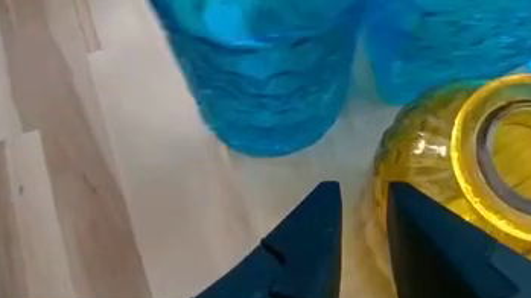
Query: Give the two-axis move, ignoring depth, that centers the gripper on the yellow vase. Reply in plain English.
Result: The sideways and vertical offset from the gripper's axis to the yellow vase is 0.039 m right and 0.001 m up.
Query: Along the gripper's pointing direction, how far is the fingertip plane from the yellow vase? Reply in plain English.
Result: Along the gripper's pointing direction, the yellow vase lies ahead of the fingertips by 0.026 m.
